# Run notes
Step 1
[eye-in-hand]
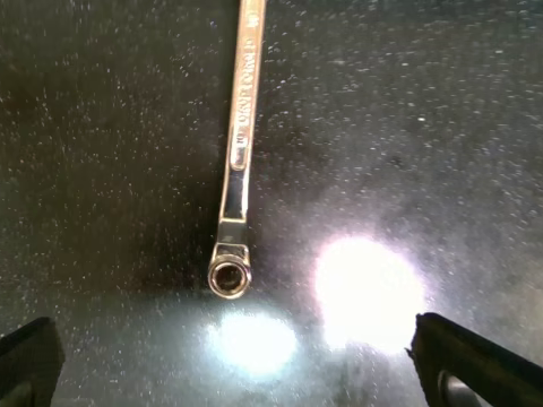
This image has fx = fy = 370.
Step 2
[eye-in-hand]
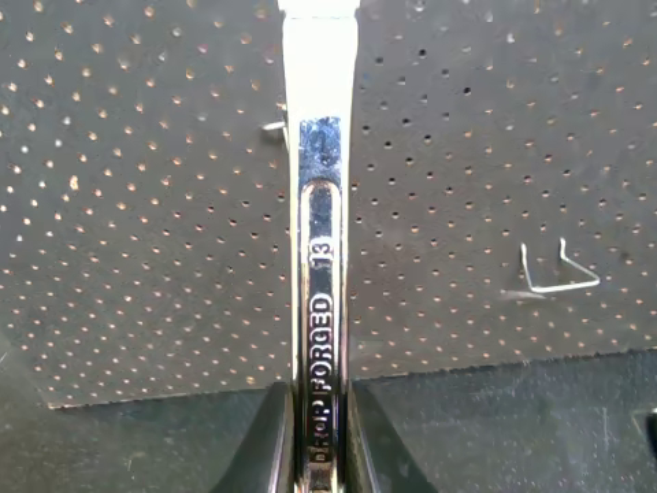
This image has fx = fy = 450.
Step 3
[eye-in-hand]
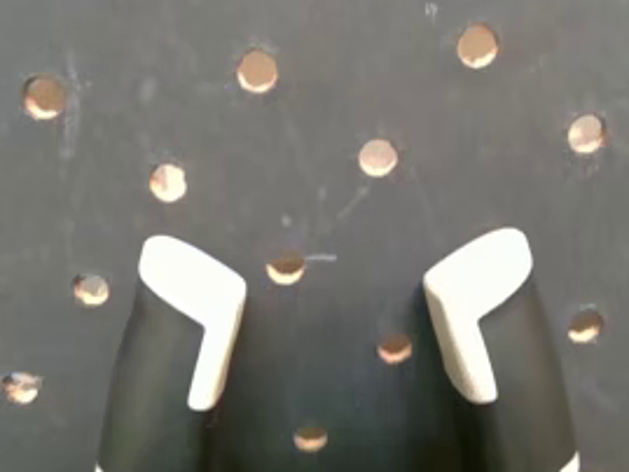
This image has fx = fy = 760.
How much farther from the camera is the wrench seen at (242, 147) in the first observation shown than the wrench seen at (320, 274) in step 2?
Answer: 9 cm
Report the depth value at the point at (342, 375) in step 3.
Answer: 10 cm
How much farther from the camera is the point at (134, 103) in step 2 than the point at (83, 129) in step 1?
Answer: 12 cm
